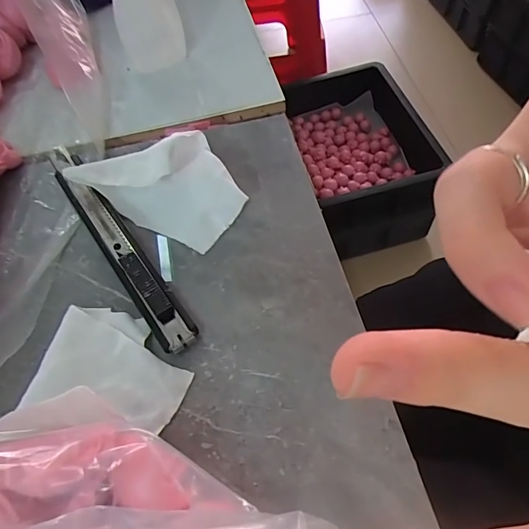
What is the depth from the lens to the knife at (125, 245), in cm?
19.5
